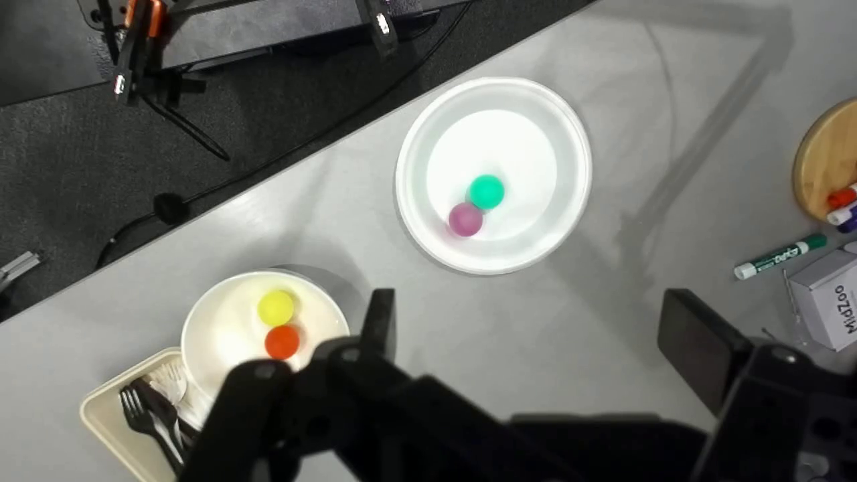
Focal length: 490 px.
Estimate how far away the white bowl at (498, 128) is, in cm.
55.2
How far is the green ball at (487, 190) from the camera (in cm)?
53.2
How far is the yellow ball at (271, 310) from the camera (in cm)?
53.0
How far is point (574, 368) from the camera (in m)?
0.66
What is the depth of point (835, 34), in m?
0.57
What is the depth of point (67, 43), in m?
0.50
